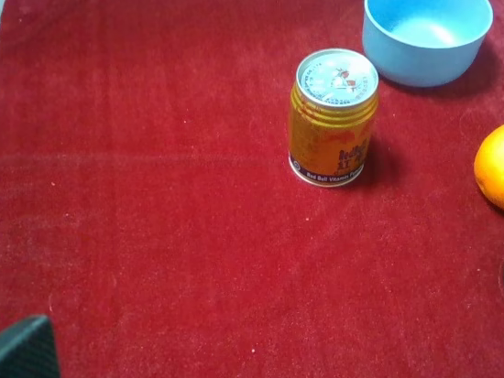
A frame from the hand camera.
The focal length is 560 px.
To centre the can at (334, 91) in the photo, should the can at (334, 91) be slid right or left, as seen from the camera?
left
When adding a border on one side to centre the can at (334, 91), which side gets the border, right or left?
right
